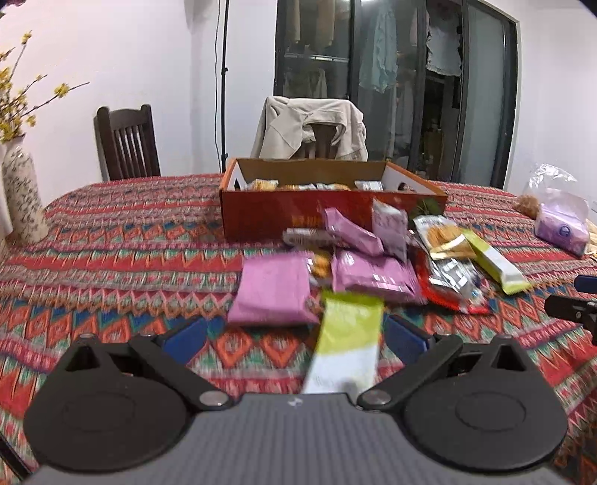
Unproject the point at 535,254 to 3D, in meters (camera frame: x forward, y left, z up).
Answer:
(0.361, -0.426, -0.010)

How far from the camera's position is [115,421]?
0.138 feet

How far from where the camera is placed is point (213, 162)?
1880 millimetres

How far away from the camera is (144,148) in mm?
979

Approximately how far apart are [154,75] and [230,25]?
819 mm

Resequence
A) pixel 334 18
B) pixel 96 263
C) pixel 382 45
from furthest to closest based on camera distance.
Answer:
pixel 382 45
pixel 334 18
pixel 96 263

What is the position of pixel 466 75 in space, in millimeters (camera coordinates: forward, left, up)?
(1751, -1490, 1523)

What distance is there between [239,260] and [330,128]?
3.724 ft

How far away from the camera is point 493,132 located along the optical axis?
200.9cm

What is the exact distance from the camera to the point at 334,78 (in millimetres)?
1876

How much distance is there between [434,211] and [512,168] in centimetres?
271.0

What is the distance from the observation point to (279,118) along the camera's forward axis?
1.21 m

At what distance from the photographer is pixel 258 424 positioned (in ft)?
0.17

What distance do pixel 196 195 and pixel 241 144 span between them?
1.42 meters

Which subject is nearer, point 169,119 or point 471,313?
point 471,313

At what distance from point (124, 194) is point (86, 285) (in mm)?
373

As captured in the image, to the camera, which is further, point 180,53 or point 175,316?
point 180,53

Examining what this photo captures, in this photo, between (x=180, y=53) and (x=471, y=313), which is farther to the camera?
(x=180, y=53)

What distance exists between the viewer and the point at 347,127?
1.24 metres

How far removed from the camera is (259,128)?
1265 mm

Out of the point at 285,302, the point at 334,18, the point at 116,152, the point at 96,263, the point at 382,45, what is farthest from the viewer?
the point at 382,45

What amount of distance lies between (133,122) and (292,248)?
0.93 meters

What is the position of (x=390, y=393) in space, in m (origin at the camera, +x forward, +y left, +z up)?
(0.061, -0.024, -0.037)
